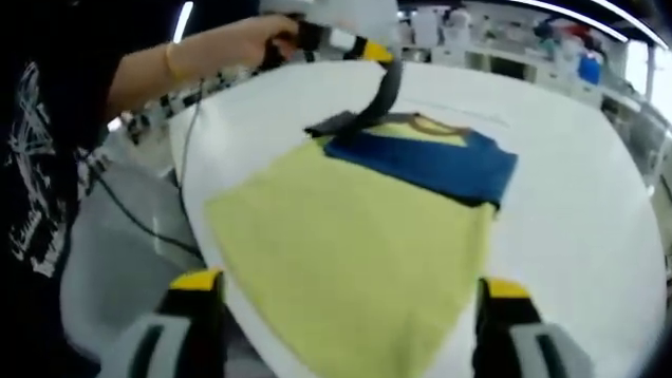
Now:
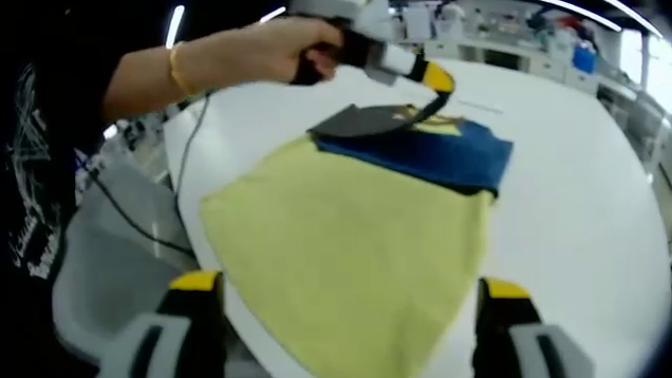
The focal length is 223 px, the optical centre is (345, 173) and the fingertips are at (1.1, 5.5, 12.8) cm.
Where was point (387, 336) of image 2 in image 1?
[389, 339]
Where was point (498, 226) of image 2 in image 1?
[500, 238]
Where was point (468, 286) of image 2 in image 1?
[469, 295]
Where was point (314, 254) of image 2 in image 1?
[319, 259]
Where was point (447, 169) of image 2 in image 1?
[451, 179]
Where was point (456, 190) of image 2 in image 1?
[460, 201]
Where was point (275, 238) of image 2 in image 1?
[281, 242]
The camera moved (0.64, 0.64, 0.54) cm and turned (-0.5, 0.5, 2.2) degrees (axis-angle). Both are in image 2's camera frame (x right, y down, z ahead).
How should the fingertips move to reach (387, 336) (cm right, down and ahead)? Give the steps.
Match in image 1: (389, 339)
Lens distortion: too large to triangulate
Depth by eye: about 13.3 cm
Right of the camera: about 3.1 cm
Down from the camera: about 12.2 cm
From the fingertips = (right, down, depth) - fingertips = (3.1, 12.2, 13.3) - (1.1, 5.5, 12.8) = (2.0, 6.7, 0.5) cm
If I closed now, would that point be between the fingertips? no
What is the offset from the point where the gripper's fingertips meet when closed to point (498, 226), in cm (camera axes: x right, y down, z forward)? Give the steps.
Match in image 1: (500, 238)
Lens distortion: too large to triangulate
Depth by eye: about 18.7 cm
Right of the camera: about 15.8 cm
Down from the camera: about 5.5 cm
From the fingertips = (right, down, depth) - fingertips = (15.8, 5.5, 18.7) - (1.1, 5.5, 12.8) = (14.7, 0.0, 5.9) cm
If I closed now, would that point be between the fingertips? no
